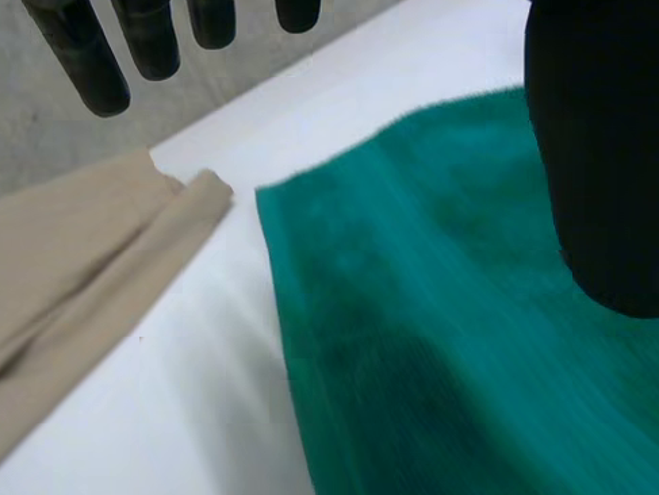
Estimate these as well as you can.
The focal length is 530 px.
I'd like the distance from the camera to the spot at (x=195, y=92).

26.9 inches

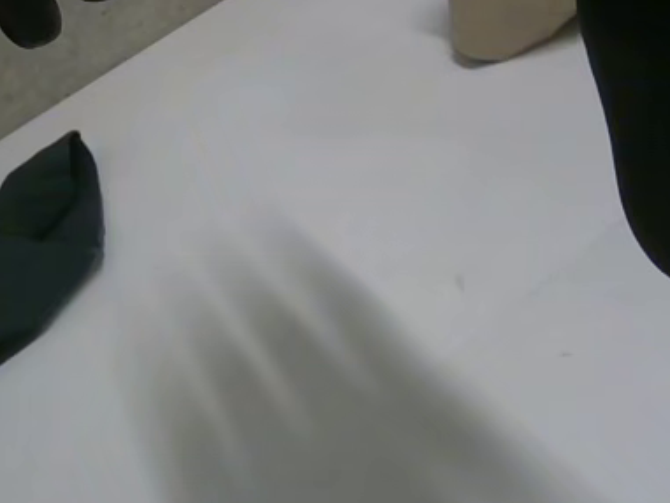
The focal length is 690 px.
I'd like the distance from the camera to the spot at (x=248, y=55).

20.1 inches

